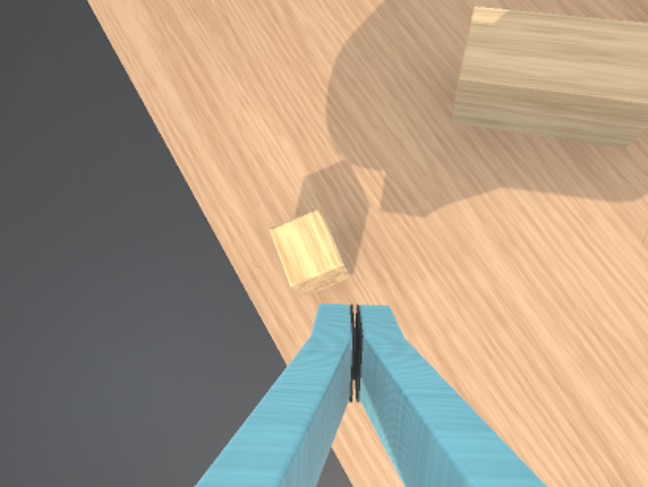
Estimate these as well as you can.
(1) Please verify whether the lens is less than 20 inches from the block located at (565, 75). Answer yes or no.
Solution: Yes
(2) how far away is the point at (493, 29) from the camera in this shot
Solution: 8.0 inches
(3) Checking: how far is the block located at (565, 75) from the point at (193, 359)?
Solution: 44.1 inches
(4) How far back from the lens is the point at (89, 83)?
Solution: 55.3 inches
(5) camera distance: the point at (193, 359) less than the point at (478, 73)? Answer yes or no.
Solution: No
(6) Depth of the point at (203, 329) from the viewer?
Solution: 46.9 inches
